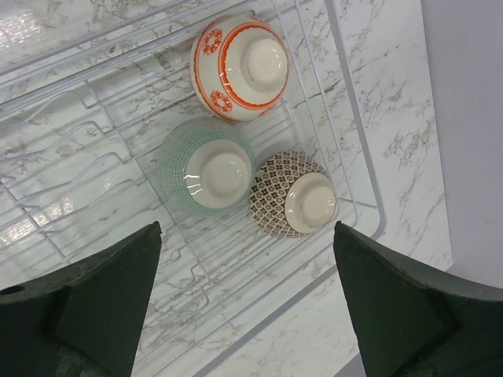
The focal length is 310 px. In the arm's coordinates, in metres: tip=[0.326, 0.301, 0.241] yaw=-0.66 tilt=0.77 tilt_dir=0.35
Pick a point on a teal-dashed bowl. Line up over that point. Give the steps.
Teal-dashed bowl: at (194, 133)
Where the gripper would land: (163, 171)
Offset right in the picture: about 0.030 m
Offset up in the picture: about 0.038 m
Picture right, in the arm's axes = (cos(yaw), sin(yaw)) = (cos(-0.66), sin(-0.66)) = (0.790, -0.613)
Picture up, in the arm's axes = (-sin(yaw), cos(yaw)) = (0.613, 0.790)
Move = offset right * picture right + offset up * picture up = 0.030 * (0.790, -0.613) + 0.038 * (0.613, 0.790) = (0.047, 0.012) m
New position = tip + move = (0.326, 0.301) + (0.047, 0.012) = (0.373, 0.313) m
Distance to move = sqrt(0.047^2 + 0.012^2) = 0.049 m
Lined up before the move (within 0.02 m)? 0.049 >= 0.02, so no
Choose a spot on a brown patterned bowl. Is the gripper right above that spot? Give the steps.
Brown patterned bowl: at (292, 198)
Where the gripper would land: (163, 171)
Offset right in the picture: about 0.134 m
Offset up in the picture: about -0.036 m
Picture right, in the arm's axes = (cos(yaw), sin(yaw)) = (cos(-0.66), sin(-0.66)) = (0.790, -0.613)
Picture up, in the arm's axes = (-sin(yaw), cos(yaw)) = (0.613, 0.790)
Move = offset right * picture right + offset up * picture up = 0.134 * (0.790, -0.613) + (-0.036) * (0.613, 0.790) = (0.084, -0.111) m
New position = tip + move = (0.326, 0.301) + (0.084, -0.111) = (0.410, 0.190) m
Distance to move = sqrt(0.084^2 + (-0.111)^2) = 0.139 m
Lined up (within 0.02 m)? 0.139 >= 0.02, so no
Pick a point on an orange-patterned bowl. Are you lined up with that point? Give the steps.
Orange-patterned bowl: at (238, 55)
Where the gripper would land: (163, 171)
Offset right in the picture: about 0.071 m
Offset up in the picture: about 0.111 m
Picture right, in the arm's axes = (cos(yaw), sin(yaw)) = (cos(-0.66), sin(-0.66)) = (0.790, -0.613)
Picture up, in the arm's axes = (-sin(yaw), cos(yaw)) = (0.613, 0.790)
Move = offset right * picture right + offset up * picture up = 0.071 * (0.790, -0.613) + 0.111 * (0.613, 0.790) = (0.124, 0.044) m
New position = tip + move = (0.326, 0.301) + (0.124, 0.044) = (0.450, 0.345) m
Distance to move = sqrt(0.124^2 + 0.044^2) = 0.132 m
Lined up (within 0.02 m)? 0.132 >= 0.02, so no
